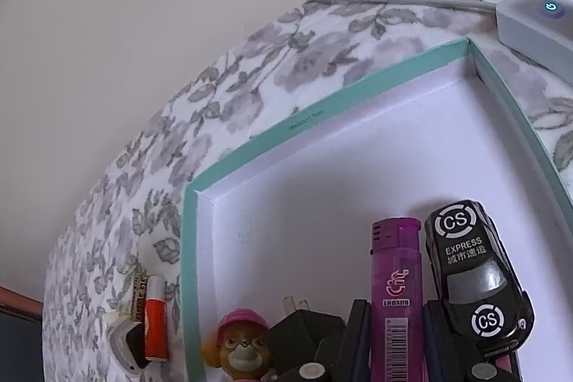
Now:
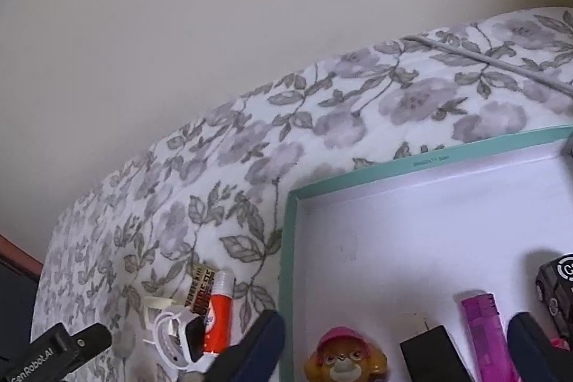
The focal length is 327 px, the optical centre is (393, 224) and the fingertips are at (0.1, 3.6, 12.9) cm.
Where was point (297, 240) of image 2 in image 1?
[199, 232]
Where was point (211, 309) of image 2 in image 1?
[146, 315]
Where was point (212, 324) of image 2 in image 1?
[147, 329]
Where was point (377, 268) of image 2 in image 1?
[269, 248]
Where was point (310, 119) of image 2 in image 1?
[218, 108]
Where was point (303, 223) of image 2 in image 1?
[206, 214]
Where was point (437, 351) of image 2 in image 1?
[296, 335]
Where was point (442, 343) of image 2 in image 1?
[299, 326]
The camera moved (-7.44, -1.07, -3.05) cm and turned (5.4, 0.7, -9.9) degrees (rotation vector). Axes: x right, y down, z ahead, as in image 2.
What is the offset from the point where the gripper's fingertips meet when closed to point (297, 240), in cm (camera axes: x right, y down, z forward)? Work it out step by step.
In image 1: (199, 232)
Lens distortion: too large to triangulate
Depth by eye ≈ 24.1 cm
Right of the camera ≈ -7.3 cm
Down from the camera ≈ 1.2 cm
From the fingertips = (right, down, depth) - fingertips = (-7.3, 1.2, 24.1) - (0.1, 3.6, 12.9) = (-7.4, -2.4, 11.2) cm
Is that point where the fingertips would close? no
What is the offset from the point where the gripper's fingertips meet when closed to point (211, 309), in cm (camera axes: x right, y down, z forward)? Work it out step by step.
In image 1: (146, 315)
Lens distortion: too large to triangulate
Depth by eye ≈ 23.1 cm
Right of the camera ≈ -14.9 cm
Down from the camera ≈ 6.9 cm
From the fingertips = (right, down, depth) - fingertips = (-14.9, 6.9, 23.1) - (0.1, 3.6, 12.9) = (-15.0, 3.3, 10.2) cm
Is that point where the fingertips would close? no
